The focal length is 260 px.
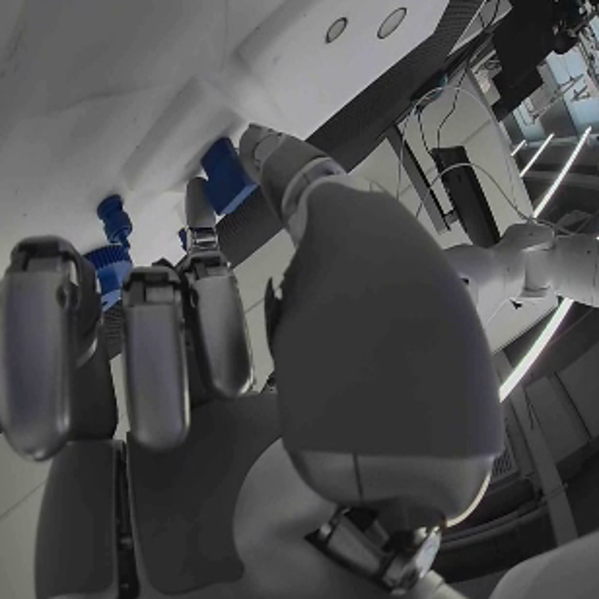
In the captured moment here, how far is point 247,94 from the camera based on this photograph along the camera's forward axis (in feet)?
0.35

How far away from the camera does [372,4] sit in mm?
89

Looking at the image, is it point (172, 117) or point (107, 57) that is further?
point (172, 117)

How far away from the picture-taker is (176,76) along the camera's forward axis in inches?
2.83

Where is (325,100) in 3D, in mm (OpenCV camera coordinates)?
(23, -116, 171)

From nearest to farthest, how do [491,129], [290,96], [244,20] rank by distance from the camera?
[244,20] → [290,96] → [491,129]

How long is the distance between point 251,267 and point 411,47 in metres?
1.39

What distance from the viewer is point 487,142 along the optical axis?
1.07 metres

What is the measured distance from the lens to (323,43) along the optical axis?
0.10m

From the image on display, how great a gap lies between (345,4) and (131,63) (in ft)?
0.29

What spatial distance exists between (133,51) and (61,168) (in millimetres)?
46

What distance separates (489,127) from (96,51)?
61.63 inches

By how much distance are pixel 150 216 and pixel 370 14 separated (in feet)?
0.54

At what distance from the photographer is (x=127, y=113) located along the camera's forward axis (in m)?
0.07

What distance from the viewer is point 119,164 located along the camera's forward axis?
3.50 inches

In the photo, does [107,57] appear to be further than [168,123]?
No

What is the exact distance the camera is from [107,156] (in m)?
0.08

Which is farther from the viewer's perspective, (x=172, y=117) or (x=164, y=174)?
(x=164, y=174)

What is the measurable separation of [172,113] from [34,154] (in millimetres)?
55

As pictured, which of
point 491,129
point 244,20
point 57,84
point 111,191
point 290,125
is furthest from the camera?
point 491,129

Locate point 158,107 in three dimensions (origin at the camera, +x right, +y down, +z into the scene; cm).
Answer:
(-5.3, -5.8, 7.9)

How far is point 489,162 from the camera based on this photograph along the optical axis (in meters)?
1.10

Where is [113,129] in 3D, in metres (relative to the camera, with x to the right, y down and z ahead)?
(-0.067, -0.048, 0.071)
